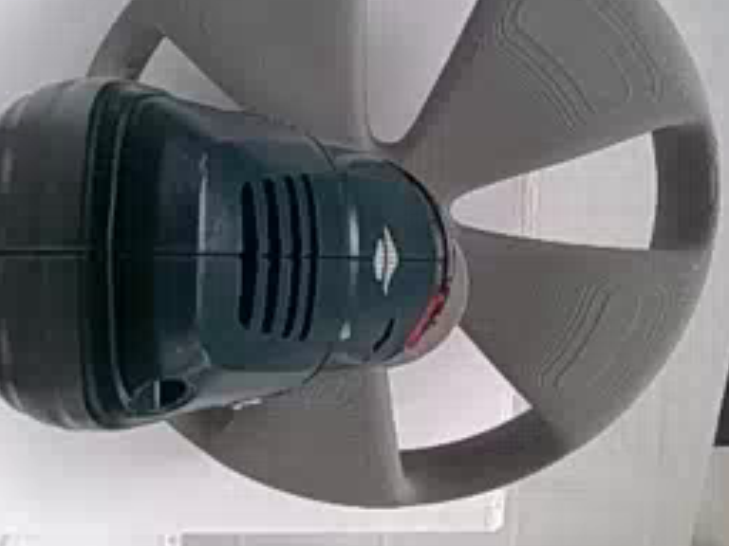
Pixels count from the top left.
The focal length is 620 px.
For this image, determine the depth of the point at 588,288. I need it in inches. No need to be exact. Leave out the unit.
11

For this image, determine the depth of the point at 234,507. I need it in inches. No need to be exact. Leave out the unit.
17

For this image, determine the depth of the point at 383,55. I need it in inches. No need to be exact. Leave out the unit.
13

